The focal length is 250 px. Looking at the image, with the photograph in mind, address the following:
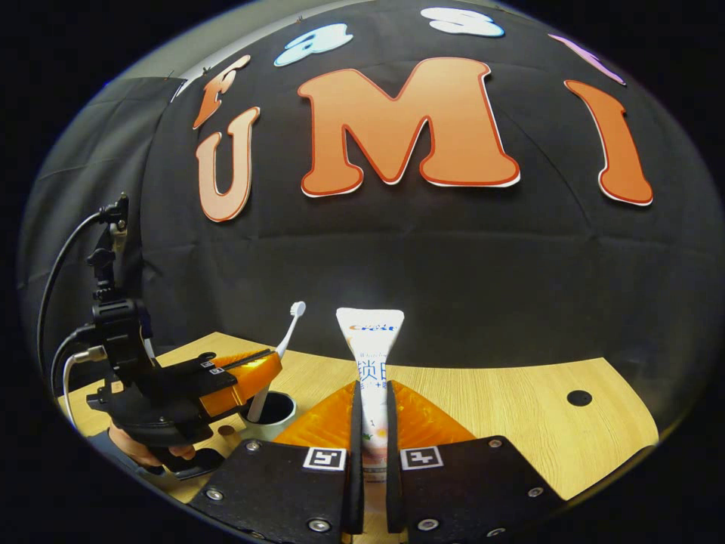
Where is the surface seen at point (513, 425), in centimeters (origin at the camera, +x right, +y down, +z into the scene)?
(24.7, 27.0, 27.0)

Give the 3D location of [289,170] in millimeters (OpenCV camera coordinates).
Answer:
(-145, -236, 453)

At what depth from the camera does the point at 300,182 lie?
452mm

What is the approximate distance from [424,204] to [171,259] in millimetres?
829

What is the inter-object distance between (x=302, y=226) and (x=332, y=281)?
138mm

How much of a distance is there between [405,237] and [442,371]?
30.9 cm

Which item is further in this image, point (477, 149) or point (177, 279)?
point (177, 279)

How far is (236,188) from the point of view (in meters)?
0.518

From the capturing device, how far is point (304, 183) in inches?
17.62

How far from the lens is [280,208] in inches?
19.08

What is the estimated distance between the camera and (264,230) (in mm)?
513

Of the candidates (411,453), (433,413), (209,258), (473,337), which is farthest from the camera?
(209,258)

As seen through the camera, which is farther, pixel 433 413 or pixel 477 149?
pixel 477 149

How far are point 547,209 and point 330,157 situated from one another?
382mm

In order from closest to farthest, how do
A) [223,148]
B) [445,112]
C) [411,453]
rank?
[411,453] < [445,112] < [223,148]

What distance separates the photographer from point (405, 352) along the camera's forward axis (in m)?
0.479

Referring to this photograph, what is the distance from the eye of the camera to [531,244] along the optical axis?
0.333m

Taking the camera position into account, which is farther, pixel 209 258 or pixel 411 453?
pixel 209 258

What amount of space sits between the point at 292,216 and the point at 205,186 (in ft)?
1.113

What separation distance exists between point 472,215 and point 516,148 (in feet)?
0.520

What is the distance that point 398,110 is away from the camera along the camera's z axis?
0.337 metres

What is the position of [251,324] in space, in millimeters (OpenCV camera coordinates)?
(-308, 158, 624)

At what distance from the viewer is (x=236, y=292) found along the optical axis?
0.604 m
